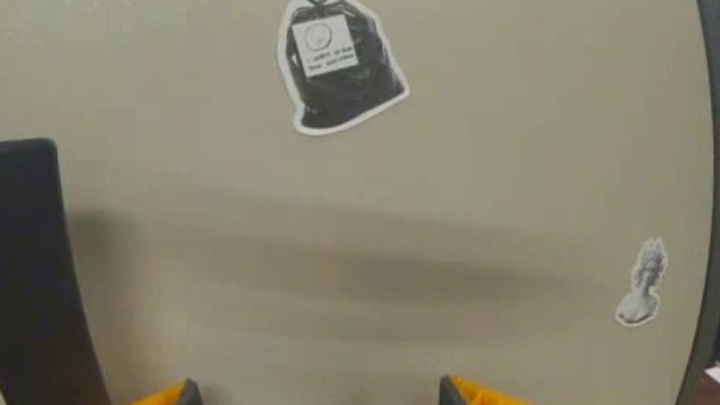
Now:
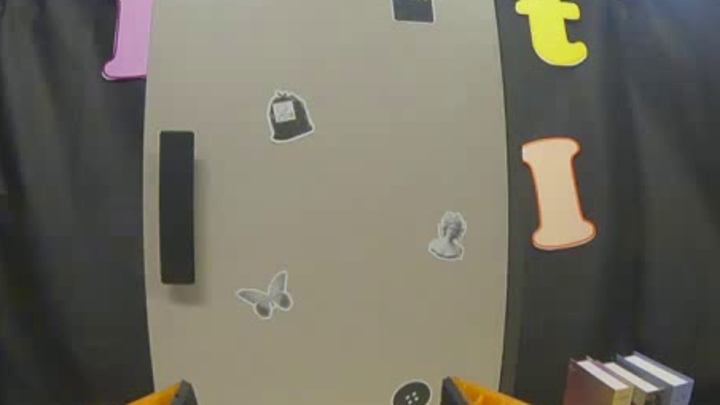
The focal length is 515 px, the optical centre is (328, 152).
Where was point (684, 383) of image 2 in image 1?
out of view
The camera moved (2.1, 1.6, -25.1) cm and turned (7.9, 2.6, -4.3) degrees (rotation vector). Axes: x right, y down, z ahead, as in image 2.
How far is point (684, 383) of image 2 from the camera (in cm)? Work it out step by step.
Match in image 1: out of view, so can't triangulate
Estimated depth ≈ 43.2 cm
